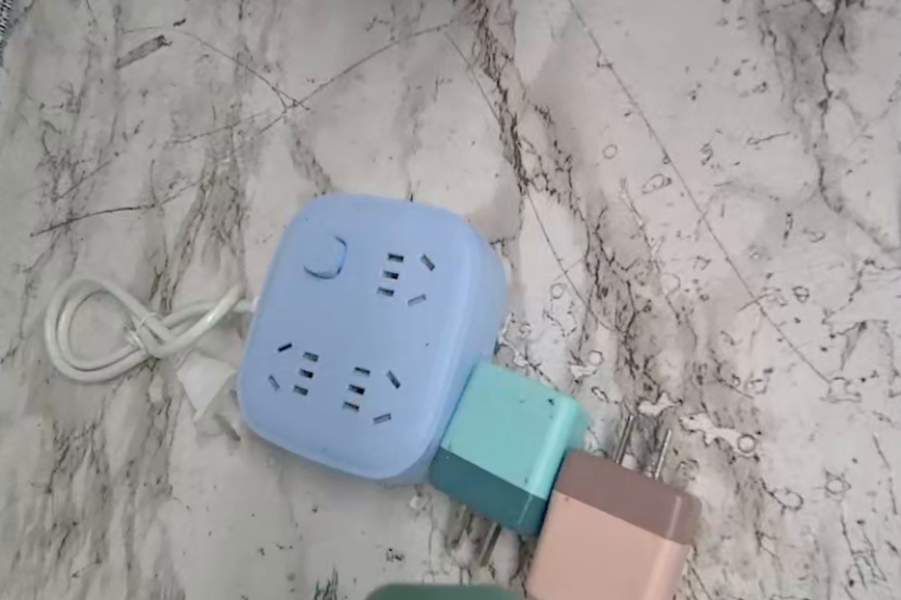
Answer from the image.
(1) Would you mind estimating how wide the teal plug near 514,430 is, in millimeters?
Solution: Somewhere near 39 mm.
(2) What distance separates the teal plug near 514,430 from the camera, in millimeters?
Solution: I'd estimate 229 mm.
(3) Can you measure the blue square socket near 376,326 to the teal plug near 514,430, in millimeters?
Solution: roughly 65 mm
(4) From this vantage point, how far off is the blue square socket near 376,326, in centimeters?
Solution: The camera is 25.9 cm from the blue square socket near 376,326.
